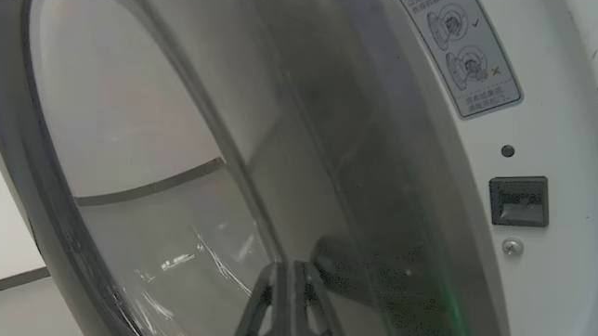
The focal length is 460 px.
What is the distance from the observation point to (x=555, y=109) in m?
0.143

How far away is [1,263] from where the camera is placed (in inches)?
56.95

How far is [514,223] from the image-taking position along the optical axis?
0.539 ft

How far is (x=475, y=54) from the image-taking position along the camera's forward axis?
0.156m

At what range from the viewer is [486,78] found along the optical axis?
15.5 cm

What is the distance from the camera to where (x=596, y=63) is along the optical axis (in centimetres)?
13.0

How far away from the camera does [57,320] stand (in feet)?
3.807

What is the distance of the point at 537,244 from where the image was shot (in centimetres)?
16.1

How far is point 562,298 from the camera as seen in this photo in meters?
0.158
